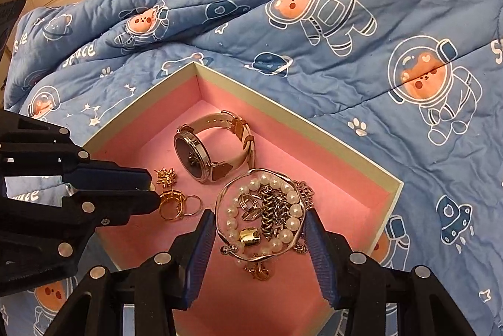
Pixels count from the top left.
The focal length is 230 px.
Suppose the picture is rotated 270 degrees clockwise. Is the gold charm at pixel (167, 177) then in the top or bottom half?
Bottom

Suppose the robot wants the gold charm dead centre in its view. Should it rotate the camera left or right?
Left

